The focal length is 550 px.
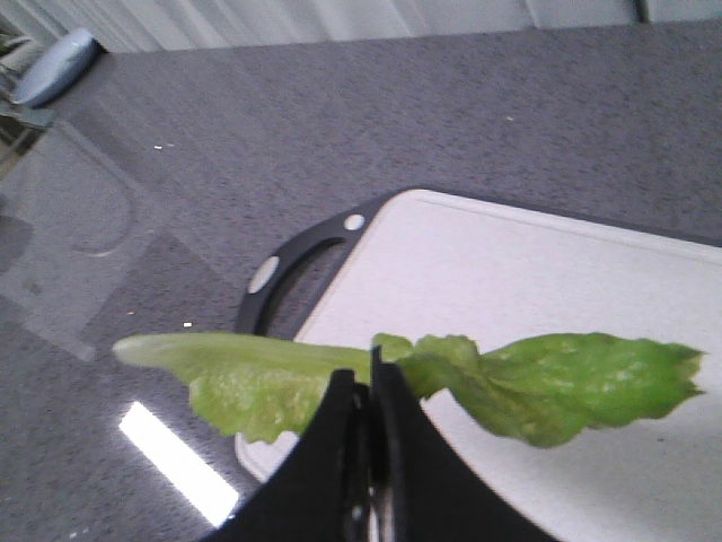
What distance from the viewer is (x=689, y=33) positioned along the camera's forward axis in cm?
39.6

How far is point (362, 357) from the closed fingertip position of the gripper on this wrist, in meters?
0.04

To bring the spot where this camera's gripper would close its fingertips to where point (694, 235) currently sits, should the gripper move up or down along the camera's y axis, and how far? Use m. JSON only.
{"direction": "up", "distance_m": 0.044}

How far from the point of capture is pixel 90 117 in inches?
37.01

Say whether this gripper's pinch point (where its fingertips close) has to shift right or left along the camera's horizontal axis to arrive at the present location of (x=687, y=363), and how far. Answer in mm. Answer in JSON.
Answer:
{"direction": "right", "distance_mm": 87}

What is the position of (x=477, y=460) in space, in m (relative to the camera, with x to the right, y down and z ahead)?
(0.062, 0.104, 0.287)

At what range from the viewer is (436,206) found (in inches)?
16.28

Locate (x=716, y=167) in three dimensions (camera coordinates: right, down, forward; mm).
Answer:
(210, -53, 328)

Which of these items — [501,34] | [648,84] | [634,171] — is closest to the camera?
[634,171]

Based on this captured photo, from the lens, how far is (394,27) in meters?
0.58

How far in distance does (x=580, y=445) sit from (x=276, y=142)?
436 millimetres

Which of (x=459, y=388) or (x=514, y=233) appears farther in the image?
(x=514, y=233)

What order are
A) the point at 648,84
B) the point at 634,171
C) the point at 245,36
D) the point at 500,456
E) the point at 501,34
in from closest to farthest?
the point at 500,456 < the point at 634,171 < the point at 648,84 < the point at 501,34 < the point at 245,36

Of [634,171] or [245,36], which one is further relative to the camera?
[245,36]

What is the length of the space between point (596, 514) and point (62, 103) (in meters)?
1.14

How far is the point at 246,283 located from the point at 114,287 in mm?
190

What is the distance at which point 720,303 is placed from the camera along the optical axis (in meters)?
0.28

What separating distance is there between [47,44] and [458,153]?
3.799 ft

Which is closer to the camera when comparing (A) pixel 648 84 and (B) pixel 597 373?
(B) pixel 597 373

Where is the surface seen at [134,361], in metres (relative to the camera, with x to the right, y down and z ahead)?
(-0.068, 0.032, 0.171)

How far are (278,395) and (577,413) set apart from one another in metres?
0.08

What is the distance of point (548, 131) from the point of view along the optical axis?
0.41m

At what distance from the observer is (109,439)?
450 mm

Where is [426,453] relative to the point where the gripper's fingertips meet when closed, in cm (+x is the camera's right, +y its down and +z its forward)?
(0.7, -0.4, -3.7)

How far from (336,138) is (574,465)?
0.37 m

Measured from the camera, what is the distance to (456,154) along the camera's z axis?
1.464 feet

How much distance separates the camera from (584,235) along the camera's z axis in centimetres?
33.7
